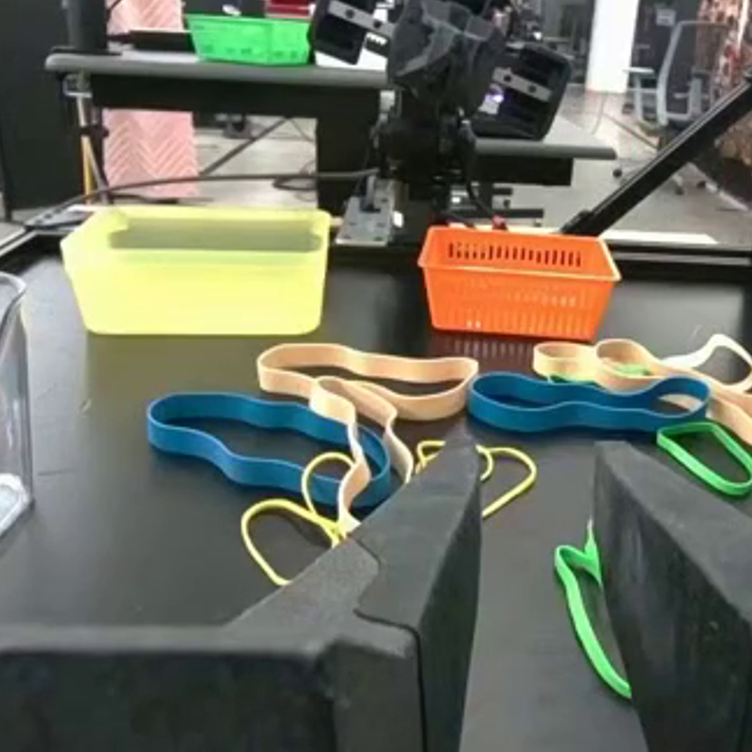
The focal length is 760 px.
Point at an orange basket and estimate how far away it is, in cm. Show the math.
Position in the image: (518, 284)
Opposite edges: (426, 277), (611, 291)
Size in the image = sqrt((611 - 426)^2 + (291 - 277)^2) = 186 px
Physical size: about 14.0 cm
Distance from the camera = focal length * physical size / size in the image = 760 * 14.0 / 186 = 57.2 cm
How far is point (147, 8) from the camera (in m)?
1.750
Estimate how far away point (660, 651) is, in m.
0.078
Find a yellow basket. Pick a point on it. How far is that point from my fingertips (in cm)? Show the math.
Where the fingertips would meet: at (540, 473), depth: about 11.0 cm
Yellow basket: at (177, 268), depth: about 53.4 cm
Ahead = object depth - fingertip depth = 53.4 - 11.0 = 42.4 cm
Right of the fingertips: about -21.9 cm
Down from the fingertips: about -7.2 cm
Straight-line distance = sqrt(ahead^2 + right^2 + down^2) = sqrt(42.4^2 + (-21.9)^2 + (-7.2)^2) = 48.3 cm
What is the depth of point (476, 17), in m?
0.544
